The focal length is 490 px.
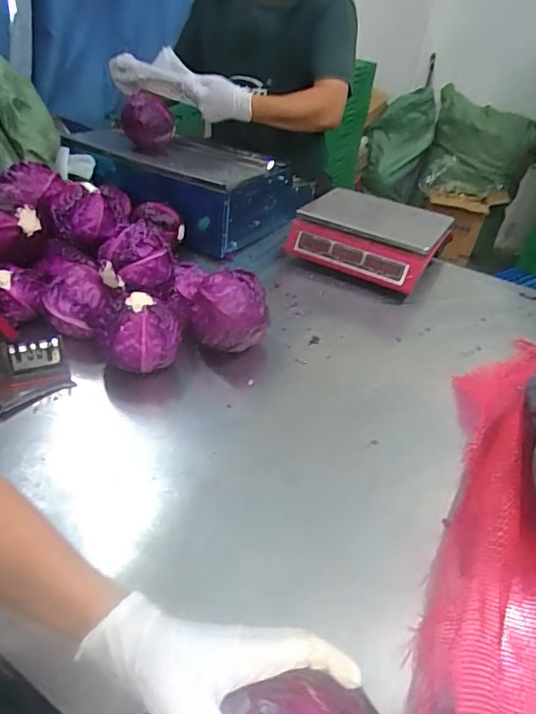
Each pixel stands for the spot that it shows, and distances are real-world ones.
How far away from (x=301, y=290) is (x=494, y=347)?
39.1 cm

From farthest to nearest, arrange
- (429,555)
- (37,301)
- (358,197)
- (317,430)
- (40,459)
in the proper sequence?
(358,197)
(37,301)
(317,430)
(40,459)
(429,555)

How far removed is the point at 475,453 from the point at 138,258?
54.6 centimetres

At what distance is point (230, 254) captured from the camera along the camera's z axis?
3.550 ft

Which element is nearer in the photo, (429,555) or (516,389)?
(429,555)

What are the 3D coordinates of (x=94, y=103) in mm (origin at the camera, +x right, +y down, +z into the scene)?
(-497, -728, 1402)

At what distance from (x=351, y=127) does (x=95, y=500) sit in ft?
8.24

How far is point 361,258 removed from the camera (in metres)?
1.01

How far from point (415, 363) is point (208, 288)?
36.9cm

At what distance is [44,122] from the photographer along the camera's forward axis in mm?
982

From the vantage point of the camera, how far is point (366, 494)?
0.60 meters

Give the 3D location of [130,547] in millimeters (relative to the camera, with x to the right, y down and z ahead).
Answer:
(-145, 200, 506)

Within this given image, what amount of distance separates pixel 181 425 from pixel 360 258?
21.79 inches

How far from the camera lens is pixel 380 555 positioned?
0.54 meters

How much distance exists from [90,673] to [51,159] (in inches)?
35.87

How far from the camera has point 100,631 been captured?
0.996 ft

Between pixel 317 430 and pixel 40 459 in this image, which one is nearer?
pixel 40 459

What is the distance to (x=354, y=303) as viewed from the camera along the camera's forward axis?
3.265 ft

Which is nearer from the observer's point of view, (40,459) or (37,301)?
(40,459)

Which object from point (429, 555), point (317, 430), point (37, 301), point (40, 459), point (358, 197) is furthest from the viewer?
point (358, 197)

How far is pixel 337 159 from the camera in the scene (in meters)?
2.66

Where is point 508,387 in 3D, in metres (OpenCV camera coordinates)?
(0.386, 0.049, 0.788)

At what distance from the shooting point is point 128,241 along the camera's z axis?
70.1 centimetres
